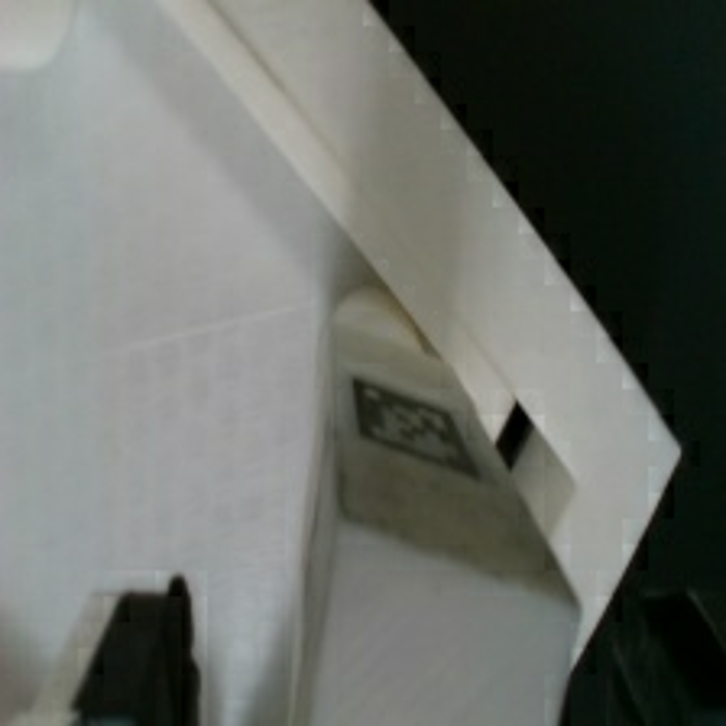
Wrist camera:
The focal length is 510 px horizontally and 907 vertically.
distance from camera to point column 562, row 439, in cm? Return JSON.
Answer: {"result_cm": 13}
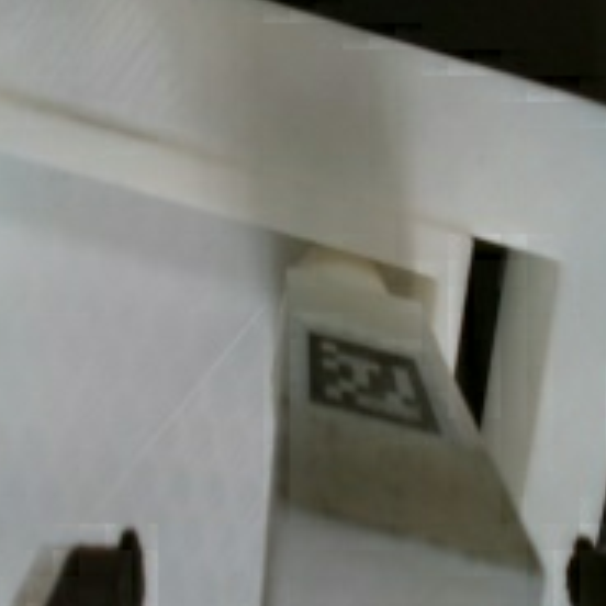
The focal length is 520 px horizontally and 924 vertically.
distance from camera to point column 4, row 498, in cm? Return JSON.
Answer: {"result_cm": 15}
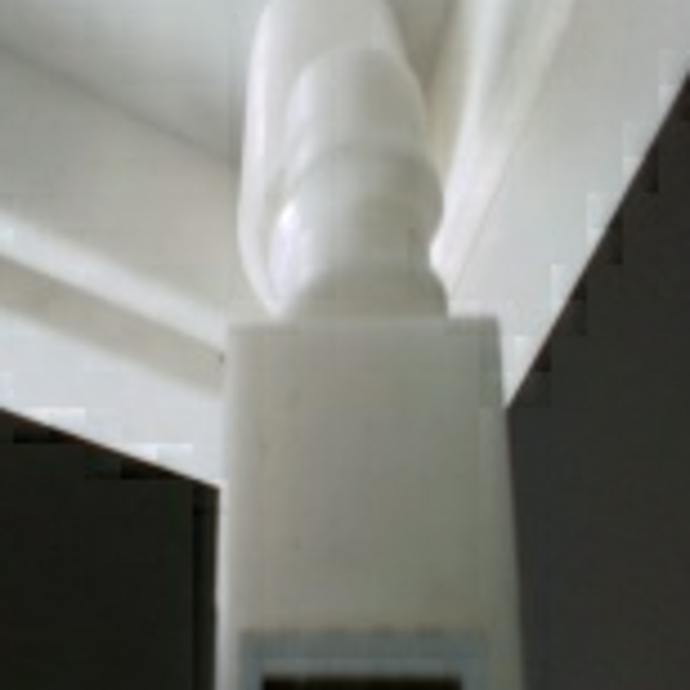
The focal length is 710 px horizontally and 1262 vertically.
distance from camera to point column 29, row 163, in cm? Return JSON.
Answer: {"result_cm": 14}
